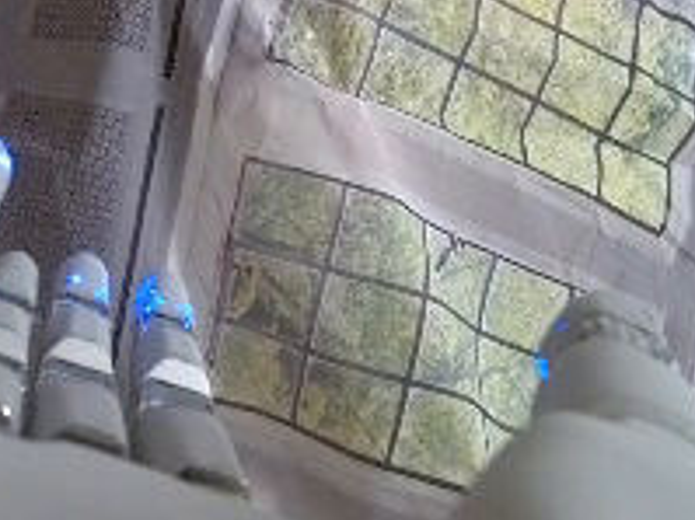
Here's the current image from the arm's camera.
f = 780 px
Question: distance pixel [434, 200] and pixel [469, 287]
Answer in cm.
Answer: ~6.4 cm

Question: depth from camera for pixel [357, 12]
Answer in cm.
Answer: ~55.8 cm

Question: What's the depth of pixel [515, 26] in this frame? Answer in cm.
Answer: ~61.9 cm

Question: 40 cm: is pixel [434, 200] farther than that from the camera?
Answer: yep

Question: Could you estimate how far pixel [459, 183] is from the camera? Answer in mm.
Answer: ~590 mm

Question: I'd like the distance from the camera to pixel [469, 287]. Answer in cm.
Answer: ~59.2 cm

